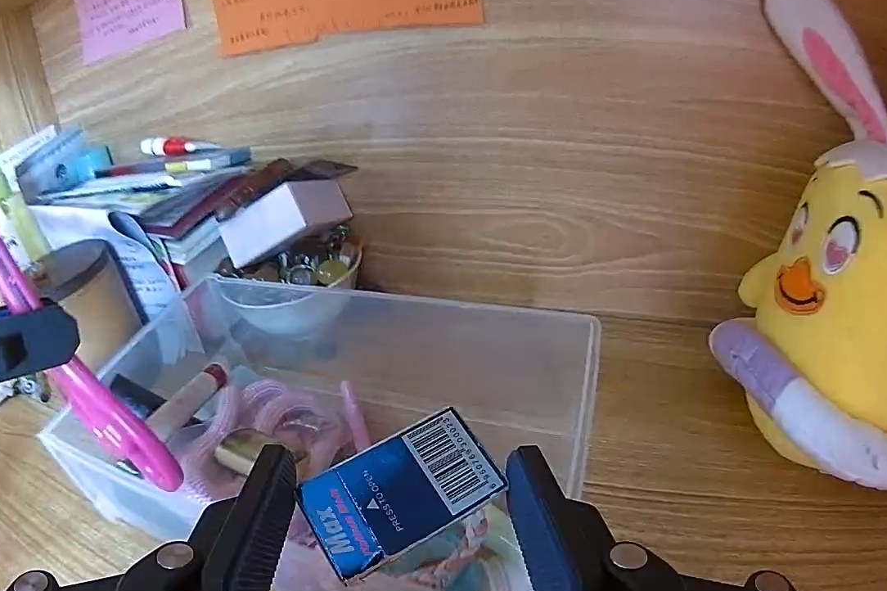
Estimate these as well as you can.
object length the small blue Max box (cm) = 4.6
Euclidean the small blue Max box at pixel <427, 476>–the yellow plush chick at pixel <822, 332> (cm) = 20.1
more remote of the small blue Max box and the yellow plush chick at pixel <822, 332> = yellow plush chick
